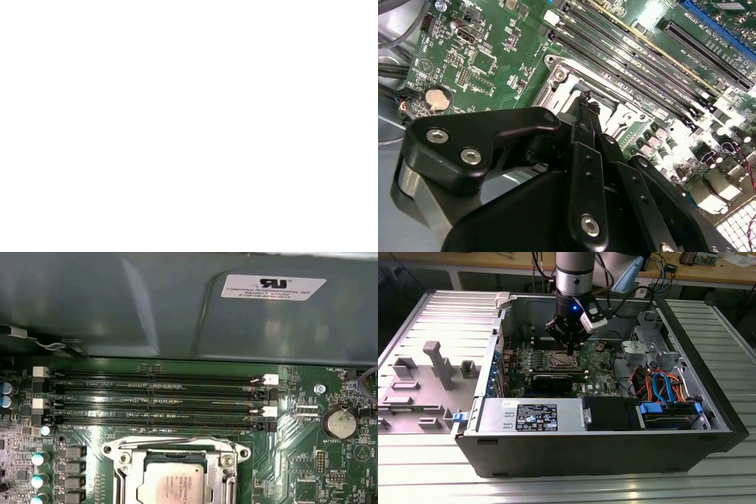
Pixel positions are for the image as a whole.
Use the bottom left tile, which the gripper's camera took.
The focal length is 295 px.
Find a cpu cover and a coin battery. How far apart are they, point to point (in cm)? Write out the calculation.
Cpu cover: pixel (176, 453), depth ~ 20.1 cm
Coin battery: pixel (337, 422), depth ~ 20.0 cm
Difference in the image plane ~ 11.2 cm
Depth difference = 20.1 - 20.0 = 0.1 cm
Straight-line distance = sqrt(difference in the image plane**2 + depth difference**2) = sqrt(11.2**2 + 0.1**2) = 11.2 cm
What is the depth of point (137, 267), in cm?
8.3
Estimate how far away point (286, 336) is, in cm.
14.6
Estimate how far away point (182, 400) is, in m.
0.20
